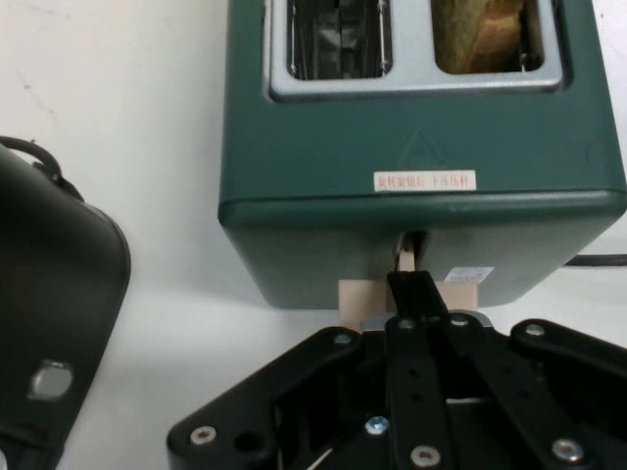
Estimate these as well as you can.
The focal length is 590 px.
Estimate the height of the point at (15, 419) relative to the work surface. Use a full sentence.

The point at (15, 419) is 5.3 cm above the work surface.

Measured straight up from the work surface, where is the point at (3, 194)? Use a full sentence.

The point at (3, 194) is 12.2 cm above the work surface.

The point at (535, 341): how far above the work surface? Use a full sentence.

Relative to the work surface, the height of the point at (535, 341) is 17.9 cm.

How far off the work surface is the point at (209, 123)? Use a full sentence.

Relative to the work surface, the height of the point at (209, 123) is 0.0 cm.

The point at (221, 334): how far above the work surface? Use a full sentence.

The point at (221, 334) is 0.0 cm above the work surface.

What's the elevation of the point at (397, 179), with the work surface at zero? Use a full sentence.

Relative to the work surface, the height of the point at (397, 179) is 16.0 cm.

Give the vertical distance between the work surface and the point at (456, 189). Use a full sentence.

Relative to the work surface, the height of the point at (456, 189) is 16.0 cm.

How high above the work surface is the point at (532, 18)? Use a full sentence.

Measured up from the work surface, the point at (532, 18) is at 15.6 cm.

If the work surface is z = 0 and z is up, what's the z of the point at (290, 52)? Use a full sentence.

Relative to the work surface, the height of the point at (290, 52) is 15.9 cm.

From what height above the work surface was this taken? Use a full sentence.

The camera is 32.5 cm above the work surface.

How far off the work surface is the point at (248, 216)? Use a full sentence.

Relative to the work surface, the height of the point at (248, 216) is 15.6 cm.

